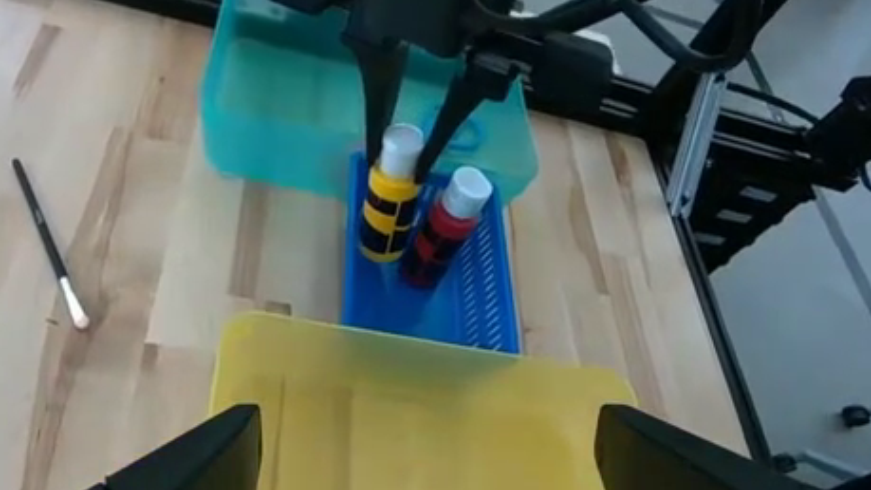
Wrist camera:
From the camera's view, does the gripper sit left or right of the red bottle at (443, 234)?
Answer: left
Is the yellow-and-black striped paint bottle at (386, 194) located at a straight-line distance greater than 0.6 m from the gripper's fingertips?
Answer: no
Assess: does a 0.2 m forward motion of the gripper leave the fingertips short of the red bottle at (443, 234)?
Answer: yes
